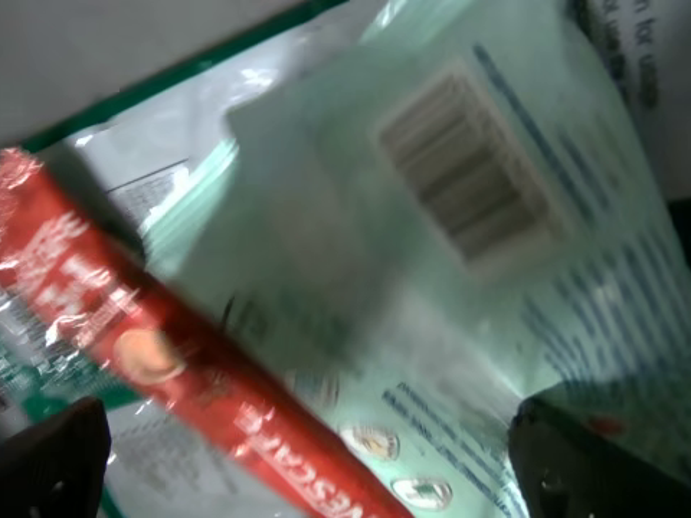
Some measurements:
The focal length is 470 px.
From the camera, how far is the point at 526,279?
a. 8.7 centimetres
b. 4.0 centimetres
a. 8.7 centimetres
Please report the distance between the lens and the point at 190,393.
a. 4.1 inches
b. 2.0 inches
a. 4.1 inches
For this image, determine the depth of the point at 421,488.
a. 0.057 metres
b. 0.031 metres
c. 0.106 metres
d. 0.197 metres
c. 0.106 metres
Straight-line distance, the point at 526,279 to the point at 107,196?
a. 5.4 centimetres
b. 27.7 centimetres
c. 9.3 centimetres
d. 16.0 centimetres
c. 9.3 centimetres
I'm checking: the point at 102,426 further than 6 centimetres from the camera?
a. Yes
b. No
a. Yes
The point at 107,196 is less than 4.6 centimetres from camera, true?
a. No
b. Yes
a. No
